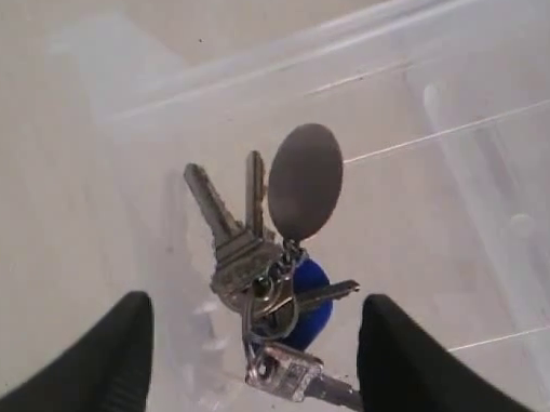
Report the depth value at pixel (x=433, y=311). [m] Approximately 0.311 metres.
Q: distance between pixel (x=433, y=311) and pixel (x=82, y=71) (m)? Approximately 0.243 metres.
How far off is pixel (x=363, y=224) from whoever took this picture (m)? Approximately 0.311 metres.
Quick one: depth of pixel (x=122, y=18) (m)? Approximately 0.304 metres.
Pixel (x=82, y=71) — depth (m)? Approximately 0.299 metres.
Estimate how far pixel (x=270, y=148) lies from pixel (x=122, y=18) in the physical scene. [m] Approximately 0.113 metres.
